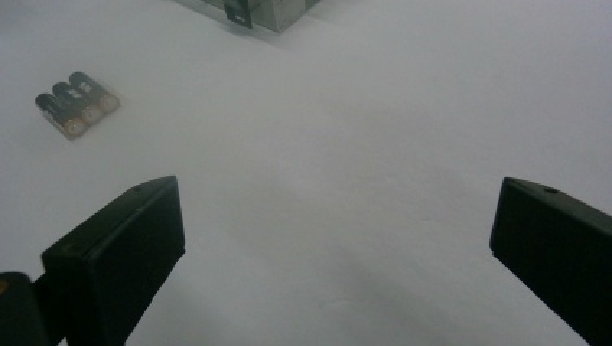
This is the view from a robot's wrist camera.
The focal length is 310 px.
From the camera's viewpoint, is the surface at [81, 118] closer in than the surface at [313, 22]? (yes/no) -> Yes.
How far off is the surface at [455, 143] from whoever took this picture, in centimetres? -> 18.8 centimetres.
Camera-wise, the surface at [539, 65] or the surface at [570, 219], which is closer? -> The surface at [570, 219].
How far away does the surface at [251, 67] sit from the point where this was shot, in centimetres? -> 24.4 centimetres.
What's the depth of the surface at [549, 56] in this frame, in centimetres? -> 21.4 centimetres.
